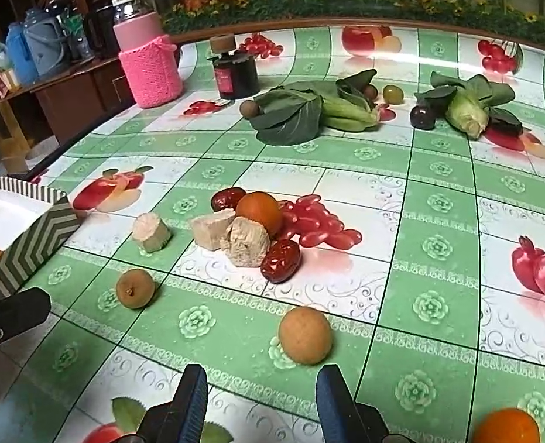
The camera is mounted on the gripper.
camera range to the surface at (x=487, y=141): 13 in.
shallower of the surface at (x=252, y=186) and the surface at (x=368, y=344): The surface at (x=368, y=344).
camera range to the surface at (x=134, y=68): 19 in.
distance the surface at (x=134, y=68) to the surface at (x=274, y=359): 19 in.
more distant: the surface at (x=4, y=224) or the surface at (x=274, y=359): The surface at (x=4, y=224).
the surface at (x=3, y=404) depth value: 6 in.
